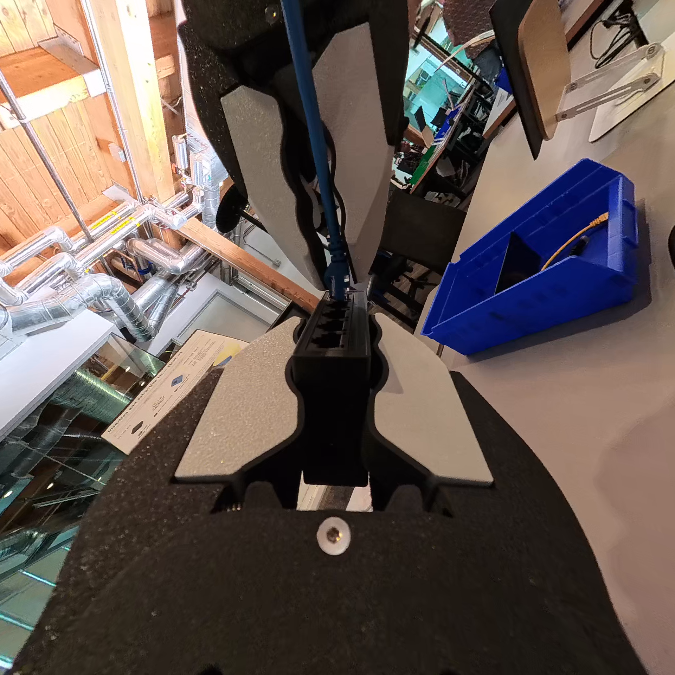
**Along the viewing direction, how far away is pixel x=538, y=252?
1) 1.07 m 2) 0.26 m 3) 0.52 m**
3

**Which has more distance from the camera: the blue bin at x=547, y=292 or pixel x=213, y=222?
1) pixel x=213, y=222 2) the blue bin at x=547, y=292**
1

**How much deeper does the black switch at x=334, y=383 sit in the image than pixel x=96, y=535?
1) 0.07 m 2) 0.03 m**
2

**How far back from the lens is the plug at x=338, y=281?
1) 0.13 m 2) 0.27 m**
1

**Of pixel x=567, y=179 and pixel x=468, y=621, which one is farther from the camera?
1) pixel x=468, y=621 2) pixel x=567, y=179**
2

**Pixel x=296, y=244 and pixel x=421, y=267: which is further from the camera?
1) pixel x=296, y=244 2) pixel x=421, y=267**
2

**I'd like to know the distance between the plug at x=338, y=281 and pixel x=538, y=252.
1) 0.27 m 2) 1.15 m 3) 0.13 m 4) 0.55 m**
4

